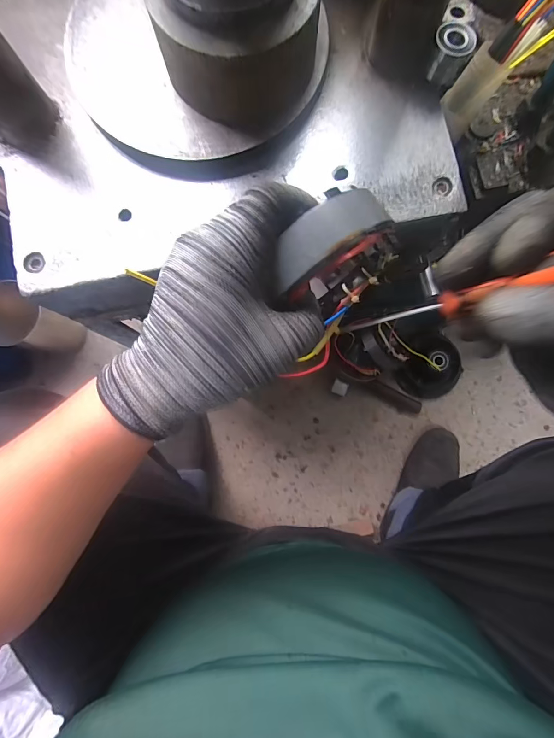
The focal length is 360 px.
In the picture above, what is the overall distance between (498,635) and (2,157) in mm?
682

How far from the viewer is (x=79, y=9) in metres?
0.373

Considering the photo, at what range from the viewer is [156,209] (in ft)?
1.214

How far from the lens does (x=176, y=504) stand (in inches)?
14.73

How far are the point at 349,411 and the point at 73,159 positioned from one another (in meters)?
0.627

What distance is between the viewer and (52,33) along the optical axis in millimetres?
399

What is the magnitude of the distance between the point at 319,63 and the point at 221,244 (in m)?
0.320

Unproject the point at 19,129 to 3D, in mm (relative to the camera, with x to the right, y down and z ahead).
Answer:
(-258, -241, 361)

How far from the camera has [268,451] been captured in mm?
779

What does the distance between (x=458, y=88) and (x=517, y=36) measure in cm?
6.2

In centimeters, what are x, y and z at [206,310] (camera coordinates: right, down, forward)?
(-3.6, -3.0, 18.5)

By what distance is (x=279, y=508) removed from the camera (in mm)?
763

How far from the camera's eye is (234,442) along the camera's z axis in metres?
0.779

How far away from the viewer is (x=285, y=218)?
19.1cm

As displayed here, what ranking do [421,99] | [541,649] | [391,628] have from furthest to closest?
[421,99] > [541,649] > [391,628]

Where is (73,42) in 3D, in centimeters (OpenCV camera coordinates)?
(-20.8, -33.5, 37.0)

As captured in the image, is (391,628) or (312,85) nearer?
(391,628)

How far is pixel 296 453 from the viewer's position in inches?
30.56

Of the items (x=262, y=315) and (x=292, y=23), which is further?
(x=292, y=23)

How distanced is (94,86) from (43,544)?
421 mm

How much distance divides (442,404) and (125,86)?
759mm

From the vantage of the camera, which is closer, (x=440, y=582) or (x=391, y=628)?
(x=391, y=628)

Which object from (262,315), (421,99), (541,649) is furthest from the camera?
(421,99)
